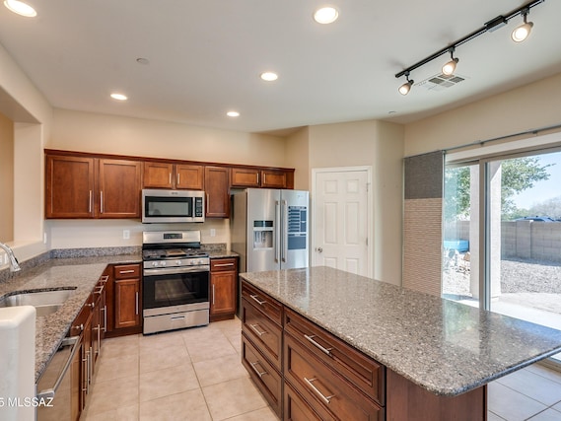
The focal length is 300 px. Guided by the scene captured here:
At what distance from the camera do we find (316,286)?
2212 millimetres

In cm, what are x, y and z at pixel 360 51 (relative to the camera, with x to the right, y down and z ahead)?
(64, -127, 240)

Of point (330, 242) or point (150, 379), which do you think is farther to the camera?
point (330, 242)

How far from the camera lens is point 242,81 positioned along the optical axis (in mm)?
2928

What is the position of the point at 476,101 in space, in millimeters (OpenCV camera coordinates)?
(2275, -1268, 3456)

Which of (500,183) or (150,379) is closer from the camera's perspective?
(150,379)

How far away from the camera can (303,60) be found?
2.53 m

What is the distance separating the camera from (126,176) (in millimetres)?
3773

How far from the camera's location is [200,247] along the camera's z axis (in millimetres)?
4393

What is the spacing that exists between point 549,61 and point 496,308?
252cm

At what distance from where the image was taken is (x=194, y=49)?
7.79 feet

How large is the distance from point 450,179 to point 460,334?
9.97ft

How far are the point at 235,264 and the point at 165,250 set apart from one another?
3.12 ft

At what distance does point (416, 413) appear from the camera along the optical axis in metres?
1.21

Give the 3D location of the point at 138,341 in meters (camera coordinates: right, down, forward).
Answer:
(-1.61, 1.48, 3.42)

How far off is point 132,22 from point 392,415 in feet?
8.78

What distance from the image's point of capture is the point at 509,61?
2.53 metres

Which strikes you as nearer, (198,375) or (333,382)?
(333,382)

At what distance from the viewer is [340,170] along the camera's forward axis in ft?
14.0

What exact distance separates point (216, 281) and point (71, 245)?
185cm

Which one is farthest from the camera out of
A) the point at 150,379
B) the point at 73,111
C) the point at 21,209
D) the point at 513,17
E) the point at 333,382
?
the point at 73,111

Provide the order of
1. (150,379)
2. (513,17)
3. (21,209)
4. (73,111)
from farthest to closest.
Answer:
(73,111)
(21,209)
(150,379)
(513,17)

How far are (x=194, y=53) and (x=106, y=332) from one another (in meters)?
3.14
